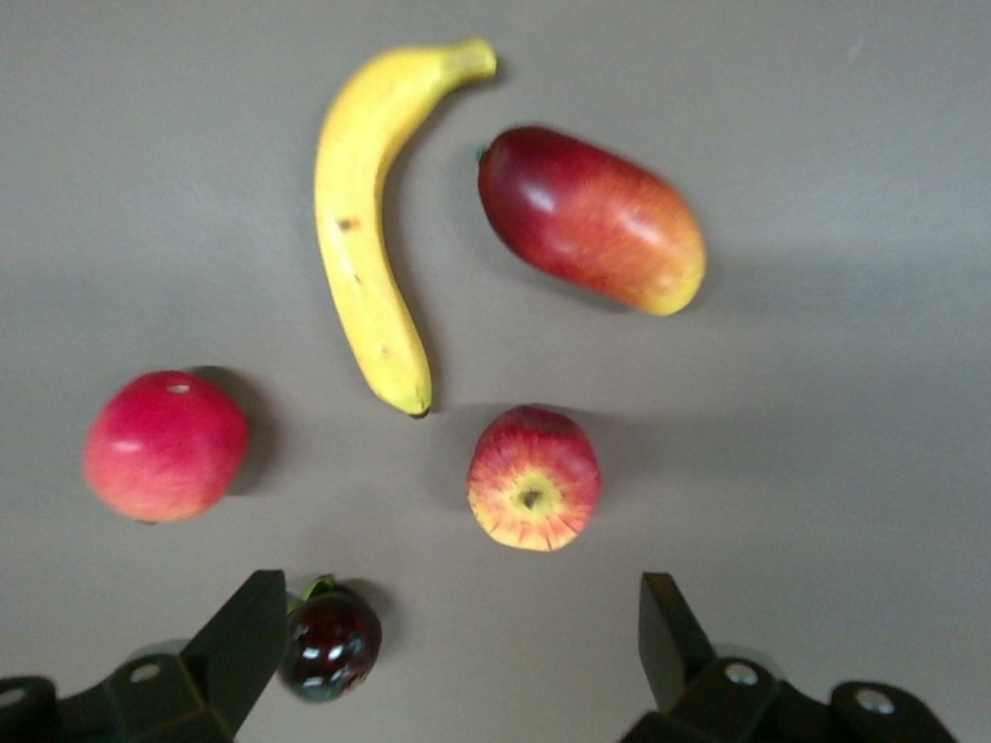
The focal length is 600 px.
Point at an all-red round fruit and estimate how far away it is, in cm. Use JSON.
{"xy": [164, 445], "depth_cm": 29.4}
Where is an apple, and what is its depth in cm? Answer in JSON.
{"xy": [533, 477], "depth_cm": 28.8}
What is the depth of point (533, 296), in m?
0.332
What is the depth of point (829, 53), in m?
0.297
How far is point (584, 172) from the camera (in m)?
0.266
